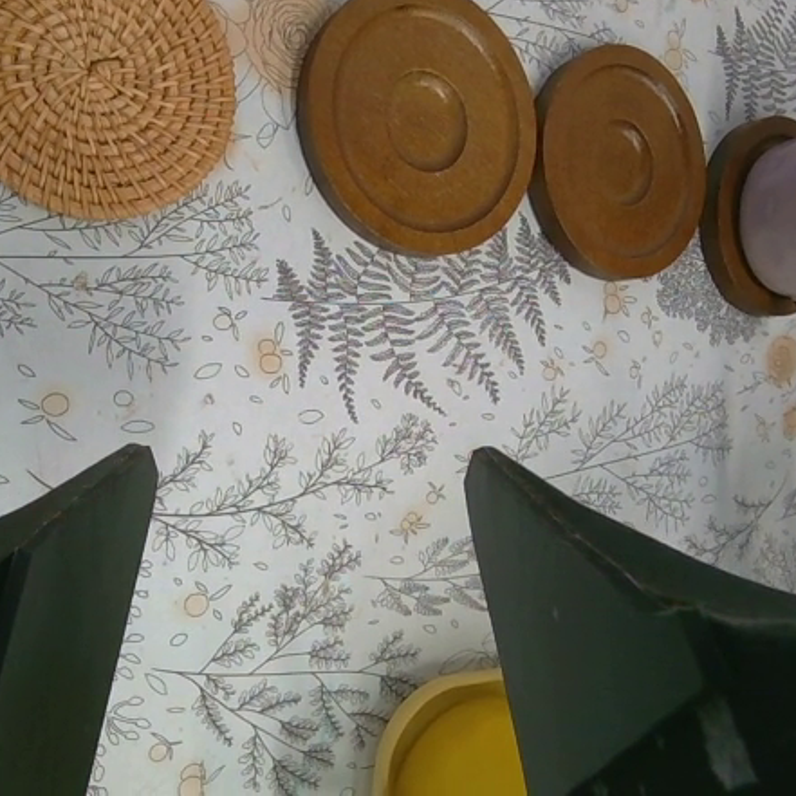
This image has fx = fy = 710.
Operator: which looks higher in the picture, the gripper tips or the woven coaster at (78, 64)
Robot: the woven coaster at (78, 64)
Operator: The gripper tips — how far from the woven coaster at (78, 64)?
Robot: 16.2 cm
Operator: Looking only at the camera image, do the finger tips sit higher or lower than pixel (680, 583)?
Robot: higher
